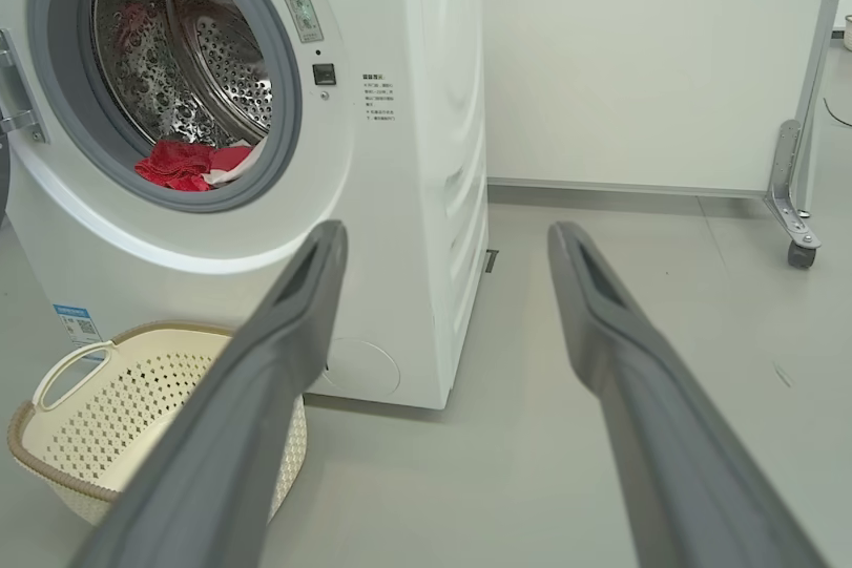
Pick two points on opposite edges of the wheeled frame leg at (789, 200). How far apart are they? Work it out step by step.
Real size ≈ 25.1 cm
Edges: (779, 136), (800, 268)
Apparent size = sqrt((800 - 779)^2 + (268 - 136)^2) = 134 px
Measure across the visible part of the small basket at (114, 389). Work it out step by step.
Real size ≈ 22.3 cm
Edges: (46, 482), (164, 322)
Apparent size = sqrt((164 - 46)^2 + (482 - 322)^2) = 199 px
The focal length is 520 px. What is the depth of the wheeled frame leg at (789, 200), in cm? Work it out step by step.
Distance from the camera = focal length * real size / apparent size = 520 * 25.1 / 134 = 97.4 cm
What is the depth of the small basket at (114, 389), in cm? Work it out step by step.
Distance from the camera = focal length * real size / apparent size = 520 * 22.3 / 199 = 58.3 cm
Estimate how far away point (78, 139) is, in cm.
60.3
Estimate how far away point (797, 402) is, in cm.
67.8
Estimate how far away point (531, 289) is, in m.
0.93
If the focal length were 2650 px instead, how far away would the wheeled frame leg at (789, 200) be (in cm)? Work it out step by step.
Distance from the camera = focal length * real size / apparent size = 2650 * 25.1 / 134 = 496.4 cm
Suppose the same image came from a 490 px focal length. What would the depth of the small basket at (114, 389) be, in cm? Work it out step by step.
Distance from the camera = focal length * real size / apparent size = 490 * 22.3 / 199 = 54.9 cm
